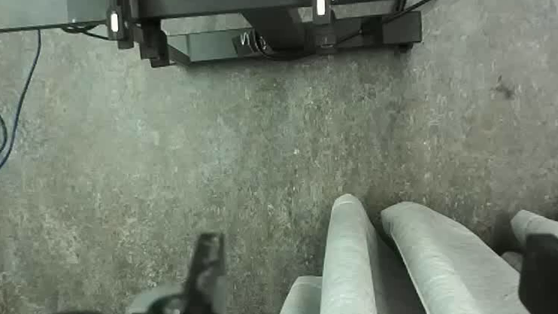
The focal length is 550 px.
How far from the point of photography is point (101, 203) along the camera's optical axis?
1.483m

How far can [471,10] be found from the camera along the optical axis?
1.350 meters

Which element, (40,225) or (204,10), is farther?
(40,225)

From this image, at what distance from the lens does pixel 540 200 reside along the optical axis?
4.407 feet

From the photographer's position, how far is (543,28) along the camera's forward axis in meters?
1.330

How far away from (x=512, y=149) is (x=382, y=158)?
1.005 feet

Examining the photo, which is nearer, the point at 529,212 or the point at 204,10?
the point at 204,10

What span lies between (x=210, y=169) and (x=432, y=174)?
1.840 feet

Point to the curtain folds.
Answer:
(351, 285)

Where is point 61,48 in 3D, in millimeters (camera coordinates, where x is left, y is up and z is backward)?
(589, 292, -1491)

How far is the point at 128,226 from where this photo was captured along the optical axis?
147.3 centimetres

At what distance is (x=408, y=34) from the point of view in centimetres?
130.2

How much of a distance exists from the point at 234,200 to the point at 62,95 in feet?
1.808

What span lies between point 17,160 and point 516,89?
131.2cm

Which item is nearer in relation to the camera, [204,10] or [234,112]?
[204,10]

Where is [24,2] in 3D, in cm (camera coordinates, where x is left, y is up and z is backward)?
(27.7, 16.8, -60.2)

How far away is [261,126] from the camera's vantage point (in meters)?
1.421

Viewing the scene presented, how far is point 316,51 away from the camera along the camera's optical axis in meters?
1.345
